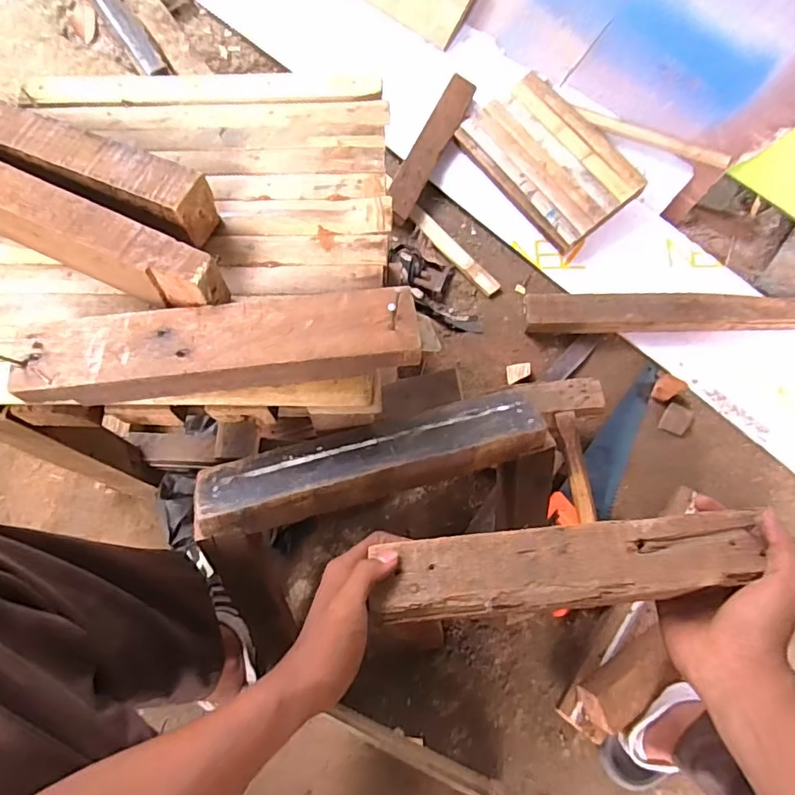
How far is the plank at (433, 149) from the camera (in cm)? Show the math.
Endpoints: (471, 83), (393, 221)
Actual size ≈ 29.9 cm
Size in pixels = √((471 − 393)² + (221 − 83)²) = 159 px
Focal length ≈ 530 px
Distance from the camera = focal length × actual size ÷ size in pixels = 530 × 29.9 ÷ 159 = 99.7 cm
